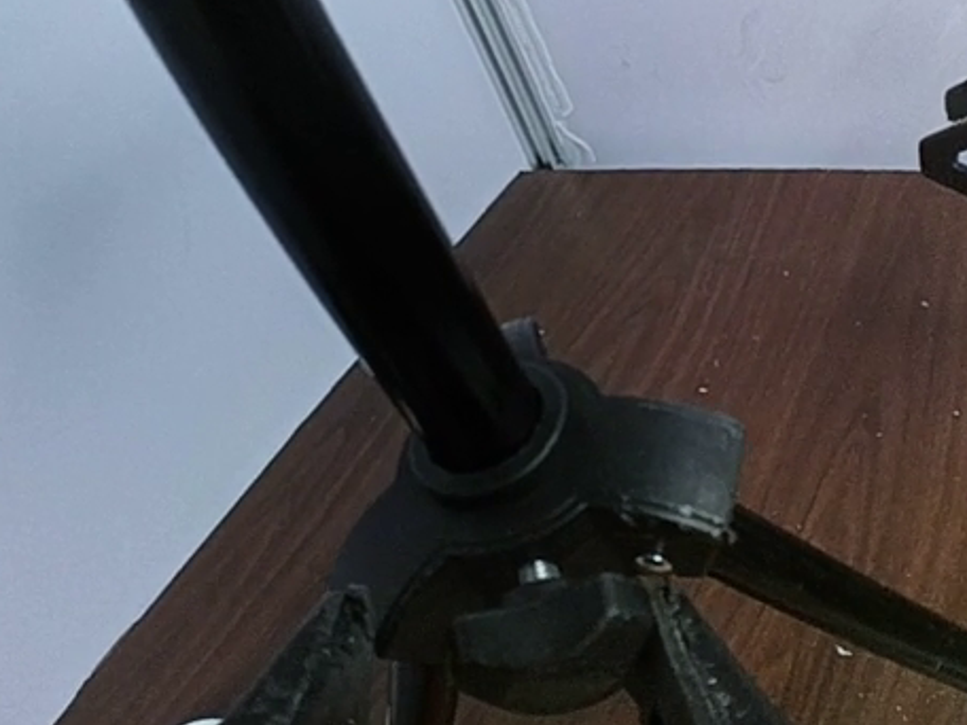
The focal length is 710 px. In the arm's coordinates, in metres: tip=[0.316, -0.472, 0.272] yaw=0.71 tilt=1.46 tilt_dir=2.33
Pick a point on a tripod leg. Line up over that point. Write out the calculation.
Tripod leg: pixel (423, 702)
Spot straight below the gripper: (503, 622)
Error right in the picture ~ -0.018 m
Error up in the picture ~ -0.007 m
Picture right, in the arm's axes = (cos(yaw), sin(yaw)) = (cos(0.71), sin(0.71)) = (0.758, 0.652)
Picture up, in the arm's axes = (-sin(yaw), cos(yaw)) = (-0.652, 0.758)
Move = error right * picture right + error up * picture up = -0.018 * (0.758, 0.652) + (-0.007) * (-0.652, 0.758) = (-0.009, -0.017) m
New position = tip + move = (0.316, -0.472) + (-0.009, -0.017) = (0.307, -0.489) m
Distance to move = sqrt((-0.009)**2 + (-0.017)**2) = 0.019 m
Lined up before the move (within 0.02 m)? 0.019 < 0.02, so yes
